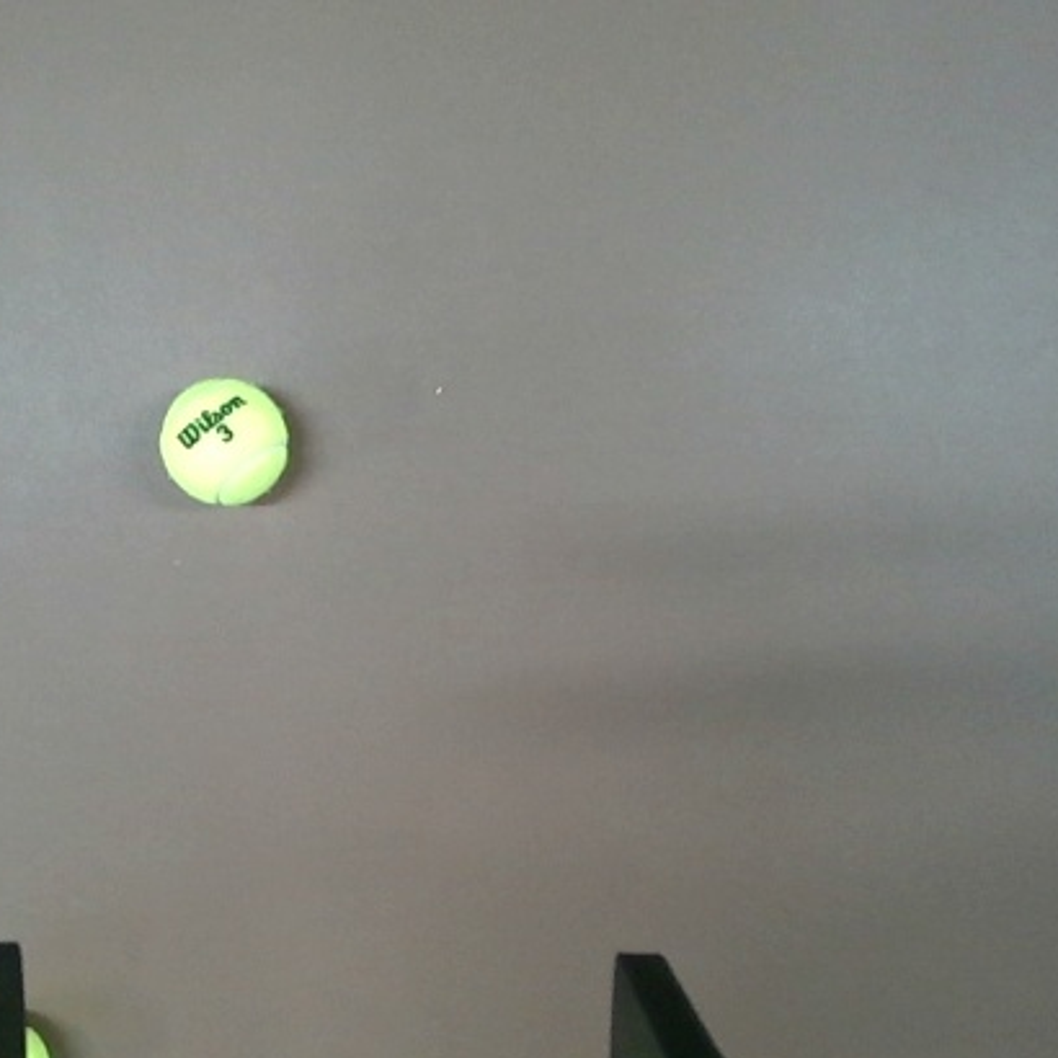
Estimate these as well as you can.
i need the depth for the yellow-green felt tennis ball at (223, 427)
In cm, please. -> About 51.9 cm
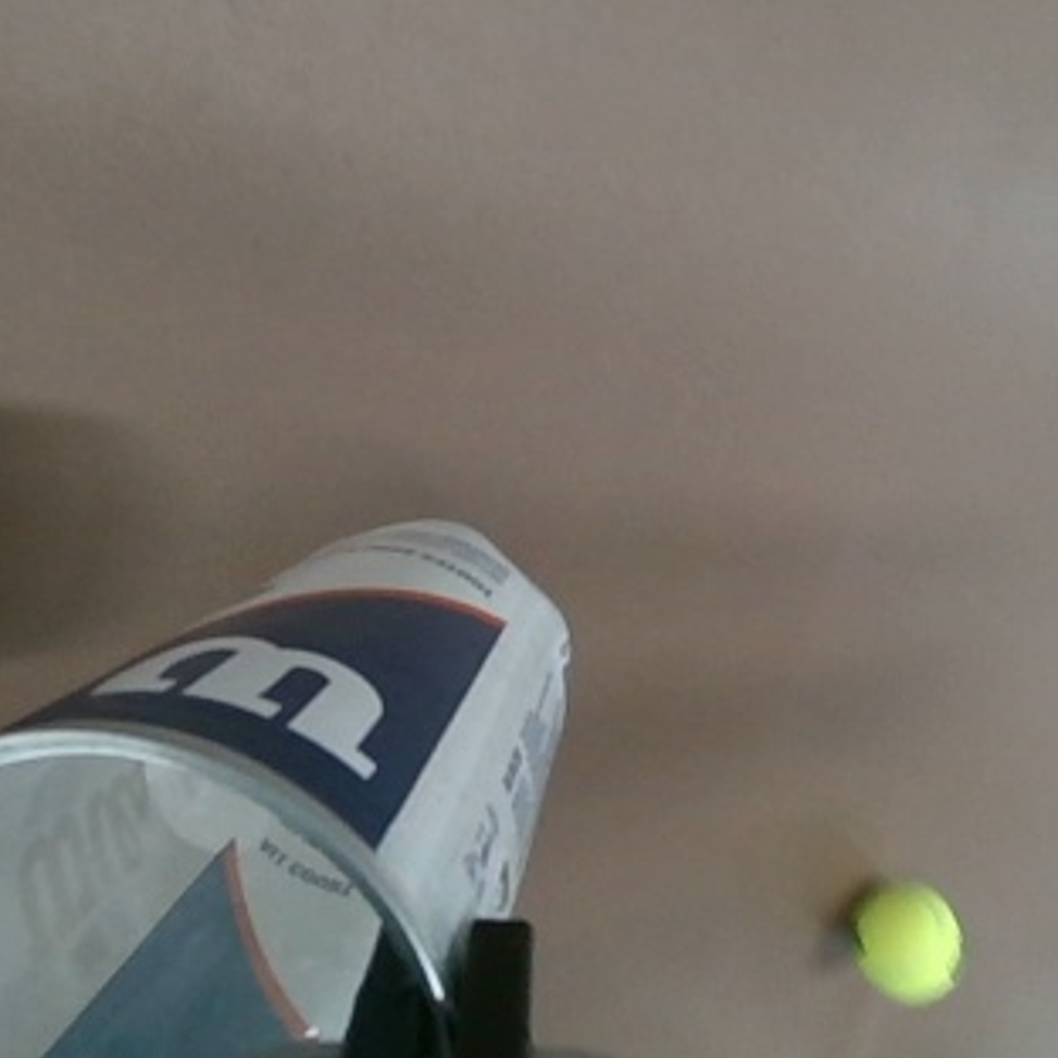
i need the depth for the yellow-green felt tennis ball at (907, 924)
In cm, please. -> About 79.5 cm
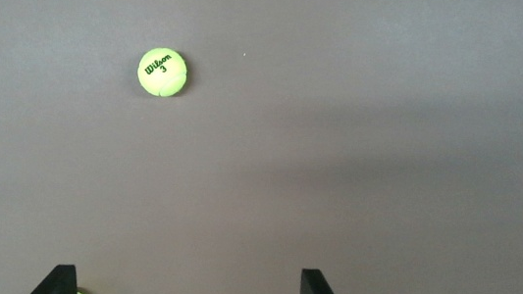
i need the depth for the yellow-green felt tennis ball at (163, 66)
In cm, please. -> About 51.5 cm
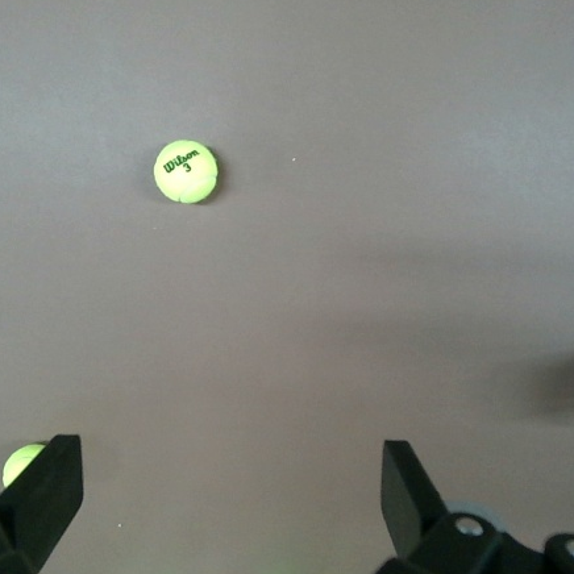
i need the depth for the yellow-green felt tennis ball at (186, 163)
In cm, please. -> About 53.7 cm
